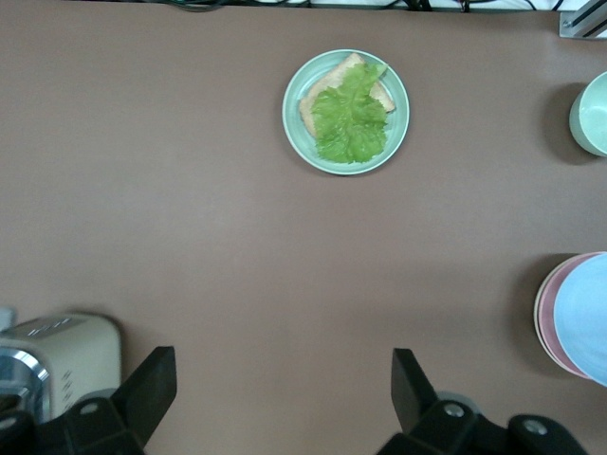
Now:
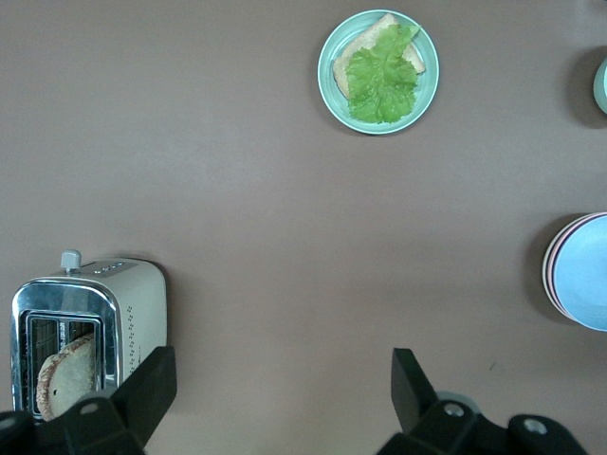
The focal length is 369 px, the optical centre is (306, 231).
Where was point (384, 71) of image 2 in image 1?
[352, 110]
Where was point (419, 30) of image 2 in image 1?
[387, 69]
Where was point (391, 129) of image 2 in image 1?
[362, 169]
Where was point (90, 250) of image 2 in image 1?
[35, 306]
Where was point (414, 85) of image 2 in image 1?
[384, 124]
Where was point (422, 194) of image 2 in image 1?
[399, 237]
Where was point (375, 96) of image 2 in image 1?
[343, 135]
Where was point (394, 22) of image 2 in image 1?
[360, 61]
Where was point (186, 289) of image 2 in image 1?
[144, 346]
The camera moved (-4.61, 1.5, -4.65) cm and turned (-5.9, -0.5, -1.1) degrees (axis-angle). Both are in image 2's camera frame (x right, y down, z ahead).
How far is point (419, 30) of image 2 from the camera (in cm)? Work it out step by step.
Same point in image 1: (387, 69)
Lens distortion: small
Corrected for the turn = (387, 69) rotated by (5.9, 0.5, 1.1) degrees = (398, 23)
Disparity in x = 398 - 419 = -21 px
Pixels from centre = 398 - 306 = 92 px
Depth = (focal length · move right - pixels from centre · move ahead) / disparity = (369 · (-4.61) - 92 · (-4.65)) / (-21) = (-1701.09 - (-427.8)) / (-21) = -1273.29 / (-21) = 60.6 cm
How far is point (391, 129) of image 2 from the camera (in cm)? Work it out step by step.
Same point in image 1: (362, 169)
Lens distortion: small
Corrected for the turn = (362, 169) rotated by (5.9, 0.5, 1.1) degrees = (368, 130)
Disparity in x = 368 - 391 = -23 px
Pixels from centre = 368 - 306 = 62 px
Depth = (focal length · move right - pixels from centre · move ahead) / disparity = (369 · (-4.61) - 62 · (-4.65)) / (-23) = (-1701.09 - (-288.3)) / (-23) = -1412.79 / (-23) = 61.4 cm
